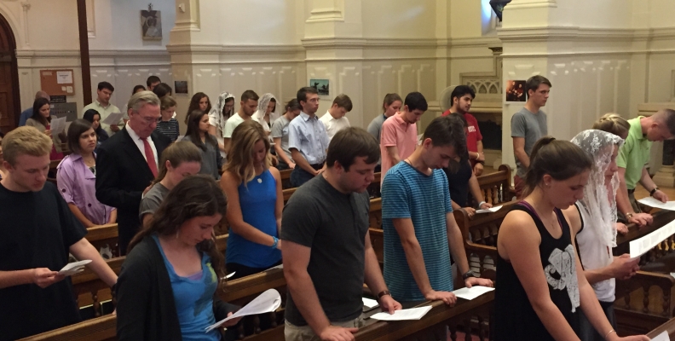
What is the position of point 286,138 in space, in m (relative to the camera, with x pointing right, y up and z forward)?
(-0.57, 0.36, 8.16)

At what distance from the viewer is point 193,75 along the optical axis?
10.9m

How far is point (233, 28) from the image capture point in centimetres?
1152

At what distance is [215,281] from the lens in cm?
275

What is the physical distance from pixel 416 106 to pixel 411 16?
694cm

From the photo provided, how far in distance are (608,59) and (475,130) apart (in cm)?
417

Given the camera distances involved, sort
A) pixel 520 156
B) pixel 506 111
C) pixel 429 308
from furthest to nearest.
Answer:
pixel 506 111, pixel 520 156, pixel 429 308

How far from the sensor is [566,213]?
3.13 metres

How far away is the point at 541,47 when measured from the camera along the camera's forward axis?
930 cm

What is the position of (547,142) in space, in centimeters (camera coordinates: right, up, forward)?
(93, 12, 321)

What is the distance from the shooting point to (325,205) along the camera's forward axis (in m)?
2.91

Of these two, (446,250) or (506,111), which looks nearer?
(446,250)

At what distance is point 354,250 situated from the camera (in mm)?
3025

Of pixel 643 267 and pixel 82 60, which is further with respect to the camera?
pixel 82 60

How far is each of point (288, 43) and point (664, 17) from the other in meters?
5.93

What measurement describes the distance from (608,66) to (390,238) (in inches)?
323

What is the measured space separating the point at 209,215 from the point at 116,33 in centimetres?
1212

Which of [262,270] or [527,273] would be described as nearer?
[527,273]

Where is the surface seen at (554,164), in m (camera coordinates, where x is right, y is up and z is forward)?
(0.82, 0.02, 2.75)

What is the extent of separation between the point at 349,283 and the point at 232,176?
1.25 m

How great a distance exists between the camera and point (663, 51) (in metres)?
10.9

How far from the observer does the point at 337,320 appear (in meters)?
3.03

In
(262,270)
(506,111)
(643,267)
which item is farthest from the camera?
(506,111)
